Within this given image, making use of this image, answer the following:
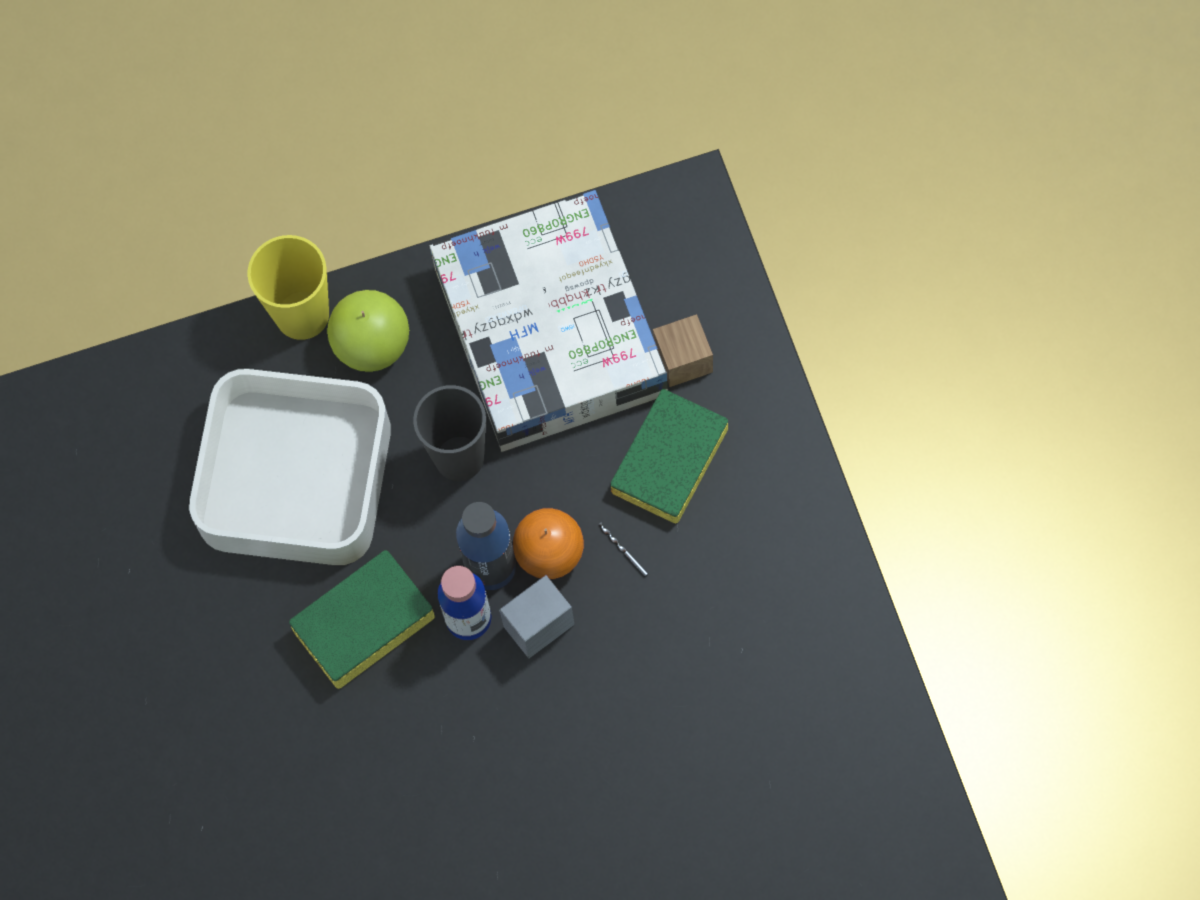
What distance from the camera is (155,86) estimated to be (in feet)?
11.820

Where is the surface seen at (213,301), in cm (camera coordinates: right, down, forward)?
(-48.2, -18.5, 349.4)

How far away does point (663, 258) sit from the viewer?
2764 millimetres

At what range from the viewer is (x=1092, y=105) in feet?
11.609

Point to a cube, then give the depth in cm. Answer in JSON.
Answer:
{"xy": [683, 350], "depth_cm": 268.0}

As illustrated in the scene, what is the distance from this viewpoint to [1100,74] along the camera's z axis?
11.658 ft

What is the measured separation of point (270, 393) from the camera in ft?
8.941

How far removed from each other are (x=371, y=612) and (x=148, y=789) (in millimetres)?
263

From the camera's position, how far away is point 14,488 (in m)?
2.707

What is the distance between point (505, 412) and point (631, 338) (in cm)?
14.0

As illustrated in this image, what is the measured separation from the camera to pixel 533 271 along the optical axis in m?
2.701

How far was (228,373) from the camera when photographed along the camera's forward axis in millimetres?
2685

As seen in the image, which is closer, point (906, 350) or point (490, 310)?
point (490, 310)

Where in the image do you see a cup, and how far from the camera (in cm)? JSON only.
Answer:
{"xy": [452, 430], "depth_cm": 268.9}

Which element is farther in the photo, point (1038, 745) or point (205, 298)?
point (205, 298)

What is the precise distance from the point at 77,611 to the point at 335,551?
257 millimetres

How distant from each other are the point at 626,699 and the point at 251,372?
18.81 inches

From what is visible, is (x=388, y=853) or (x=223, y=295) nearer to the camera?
(x=388, y=853)

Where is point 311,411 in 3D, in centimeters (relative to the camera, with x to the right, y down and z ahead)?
(-28.0, -3.7, 271.9)
